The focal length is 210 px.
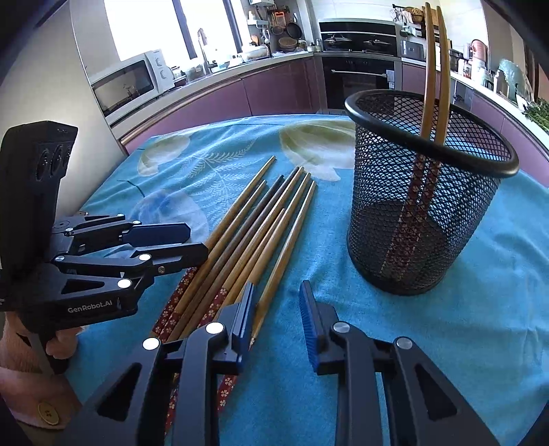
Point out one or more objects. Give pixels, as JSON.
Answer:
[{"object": "black mesh cup", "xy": [429, 206]}]

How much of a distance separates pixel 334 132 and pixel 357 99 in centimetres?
16.6

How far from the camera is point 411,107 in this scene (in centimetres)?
8.6

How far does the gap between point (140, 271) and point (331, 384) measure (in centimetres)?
11.9

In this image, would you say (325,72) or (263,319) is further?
(325,72)

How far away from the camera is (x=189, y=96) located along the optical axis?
2.054ft

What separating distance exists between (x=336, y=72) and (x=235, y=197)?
2.260 m

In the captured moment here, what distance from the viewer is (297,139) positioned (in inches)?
9.36

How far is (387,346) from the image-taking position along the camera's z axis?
0.222 feet

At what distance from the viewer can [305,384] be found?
0.089 metres

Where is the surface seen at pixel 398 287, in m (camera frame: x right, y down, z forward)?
(0.072, 0.029, 0.105)

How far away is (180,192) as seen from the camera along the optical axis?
220 millimetres

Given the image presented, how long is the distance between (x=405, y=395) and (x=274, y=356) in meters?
0.074

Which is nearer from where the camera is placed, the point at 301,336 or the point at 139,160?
the point at 301,336

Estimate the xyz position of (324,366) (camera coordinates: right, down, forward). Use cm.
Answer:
(1.8, 4.7, 6.4)

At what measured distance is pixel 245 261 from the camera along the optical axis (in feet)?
0.467

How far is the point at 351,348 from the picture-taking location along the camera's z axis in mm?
65

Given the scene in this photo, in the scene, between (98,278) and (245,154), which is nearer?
(98,278)
